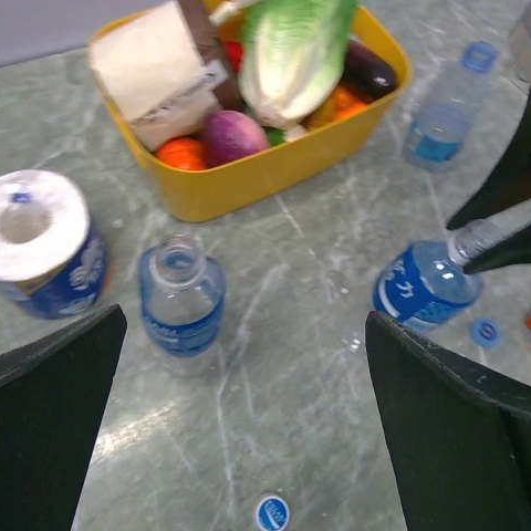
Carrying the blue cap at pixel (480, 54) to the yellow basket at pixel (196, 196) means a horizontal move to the left in the frame.
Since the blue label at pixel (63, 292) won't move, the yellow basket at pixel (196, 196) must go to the left in the image to meet it.
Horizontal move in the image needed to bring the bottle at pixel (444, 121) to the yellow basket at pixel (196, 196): left.
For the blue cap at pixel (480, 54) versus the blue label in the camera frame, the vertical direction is up.
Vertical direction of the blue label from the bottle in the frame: down
